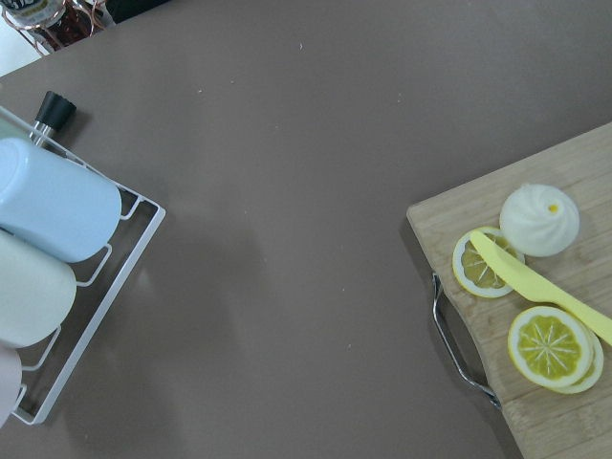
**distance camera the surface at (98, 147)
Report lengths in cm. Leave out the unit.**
48.7

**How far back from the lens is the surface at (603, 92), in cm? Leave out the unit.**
41.9

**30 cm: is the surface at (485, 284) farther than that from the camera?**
yes

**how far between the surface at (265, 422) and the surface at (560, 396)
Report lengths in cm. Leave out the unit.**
23.6

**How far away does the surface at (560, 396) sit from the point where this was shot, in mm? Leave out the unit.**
339

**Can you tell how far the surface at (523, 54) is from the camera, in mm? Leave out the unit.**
442

